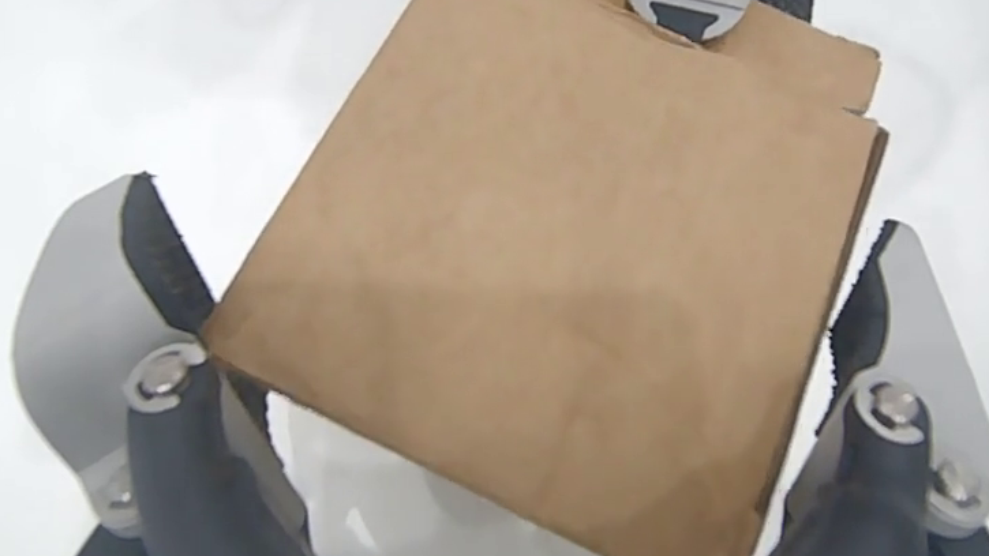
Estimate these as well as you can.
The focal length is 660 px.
Find the true width of the carton at (554, 226). Round it. 9cm
What's the depth to the carton at (554, 226)? Round it. 10cm
